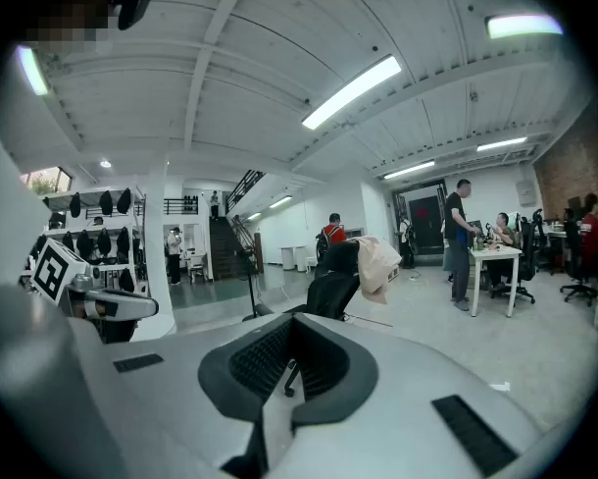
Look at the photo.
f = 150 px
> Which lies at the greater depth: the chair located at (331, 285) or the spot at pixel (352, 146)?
The spot at pixel (352, 146) is deeper.
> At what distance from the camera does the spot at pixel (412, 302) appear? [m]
Roughly 1.97 meters.
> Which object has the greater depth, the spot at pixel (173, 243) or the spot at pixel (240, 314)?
The spot at pixel (173, 243) is the more distant one.
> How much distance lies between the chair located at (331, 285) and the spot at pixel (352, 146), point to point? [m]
approx 3.07 meters
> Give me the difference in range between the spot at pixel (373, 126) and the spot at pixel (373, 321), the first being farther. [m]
Close to 0.32 meters.
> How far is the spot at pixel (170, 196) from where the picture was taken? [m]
About 6.04 meters from the camera.
